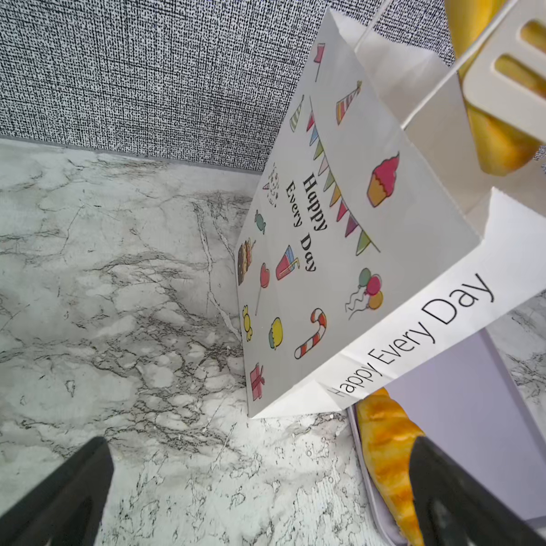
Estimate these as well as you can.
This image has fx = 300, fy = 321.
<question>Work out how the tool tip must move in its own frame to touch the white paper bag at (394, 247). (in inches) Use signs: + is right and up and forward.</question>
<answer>(2.8, 1.2, 3.3)</answer>
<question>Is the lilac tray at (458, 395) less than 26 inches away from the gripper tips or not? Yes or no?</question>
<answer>Yes</answer>
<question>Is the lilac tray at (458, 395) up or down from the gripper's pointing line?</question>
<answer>down</answer>
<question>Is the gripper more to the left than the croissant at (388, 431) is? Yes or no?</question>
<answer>Yes</answer>
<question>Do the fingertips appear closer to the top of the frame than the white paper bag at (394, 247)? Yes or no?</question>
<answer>No</answer>
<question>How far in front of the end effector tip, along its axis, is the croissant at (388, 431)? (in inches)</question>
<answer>5.8</answer>
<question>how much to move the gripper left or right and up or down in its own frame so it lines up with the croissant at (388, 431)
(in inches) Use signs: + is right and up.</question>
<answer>(5.3, -7.0)</answer>
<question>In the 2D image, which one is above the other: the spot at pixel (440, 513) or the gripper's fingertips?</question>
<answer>The gripper's fingertips</answer>
